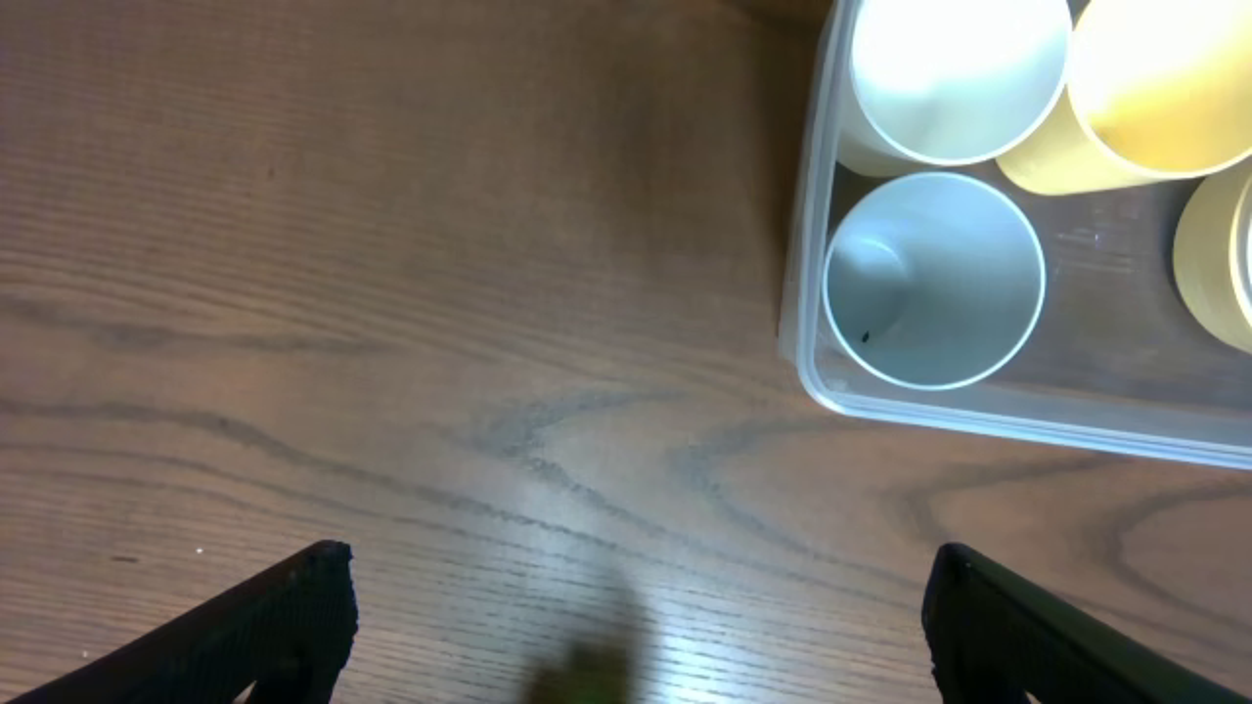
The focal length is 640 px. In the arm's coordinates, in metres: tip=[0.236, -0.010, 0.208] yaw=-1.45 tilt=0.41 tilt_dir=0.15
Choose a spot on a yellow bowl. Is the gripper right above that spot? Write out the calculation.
Yellow bowl: at (1209, 245)
Going straight down, the gripper lands at: (634, 402)
Error right in the picture ≈ 0.248 m
Error up in the picture ≈ 0.075 m
Picture right, in the arm's axes = (cos(yaw), sin(yaw)) = (cos(-1.45), sin(-1.45)) = (0.121, -0.993)
Picture up, in the arm's axes = (-sin(yaw), cos(yaw)) = (0.993, 0.121)
Move = error right × picture right + error up × picture up = 0.248 × (0.121, -0.993) + 0.075 × (0.993, 0.121) = (0.104, -0.237) m
Goal = tip + move = (0.236, -0.010) + (0.104, -0.237) = (0.340, -0.247) m
Distance to move = √(0.104² + (-0.237)²) = 0.259 m
Lined up (within 0.02 m)? 0.259 ≥ 0.02, so no
